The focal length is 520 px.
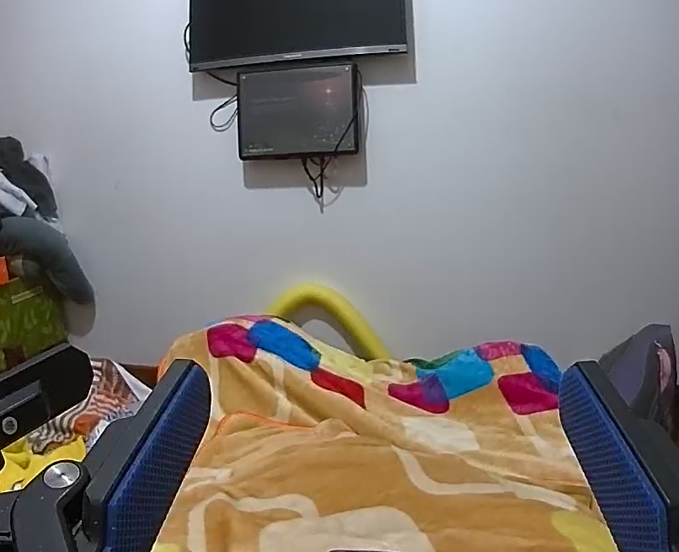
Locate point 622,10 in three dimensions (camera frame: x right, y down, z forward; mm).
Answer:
(950, -886, 1398)

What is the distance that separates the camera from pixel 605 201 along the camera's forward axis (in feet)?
5.115

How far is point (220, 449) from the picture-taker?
2.456ft

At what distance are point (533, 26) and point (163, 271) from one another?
5.108 feet

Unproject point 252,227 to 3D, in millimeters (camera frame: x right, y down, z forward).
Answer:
(-300, -165, 1765)

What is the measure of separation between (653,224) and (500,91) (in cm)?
70.4

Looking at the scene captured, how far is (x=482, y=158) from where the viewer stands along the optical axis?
62.77 inches

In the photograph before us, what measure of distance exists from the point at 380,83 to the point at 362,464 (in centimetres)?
130.7

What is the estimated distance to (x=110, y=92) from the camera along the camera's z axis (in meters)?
1.739

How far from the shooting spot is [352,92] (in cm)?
154.4

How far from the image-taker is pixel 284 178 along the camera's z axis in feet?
5.610

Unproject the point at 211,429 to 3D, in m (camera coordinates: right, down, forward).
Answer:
(-0.209, 0.250, 0.806)

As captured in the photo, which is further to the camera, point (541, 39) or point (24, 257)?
point (24, 257)

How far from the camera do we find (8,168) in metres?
1.738

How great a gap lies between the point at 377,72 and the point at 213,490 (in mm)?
1386

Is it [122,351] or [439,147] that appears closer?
[439,147]

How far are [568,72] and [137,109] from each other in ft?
4.960

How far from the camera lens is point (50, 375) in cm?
13.9

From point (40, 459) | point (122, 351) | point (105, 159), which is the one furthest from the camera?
point (122, 351)

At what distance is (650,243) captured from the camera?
1.563m

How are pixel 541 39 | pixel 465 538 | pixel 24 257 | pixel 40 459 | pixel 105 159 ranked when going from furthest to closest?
pixel 105 159
pixel 24 257
pixel 541 39
pixel 40 459
pixel 465 538

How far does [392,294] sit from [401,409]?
84.8cm

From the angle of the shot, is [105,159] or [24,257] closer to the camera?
[24,257]
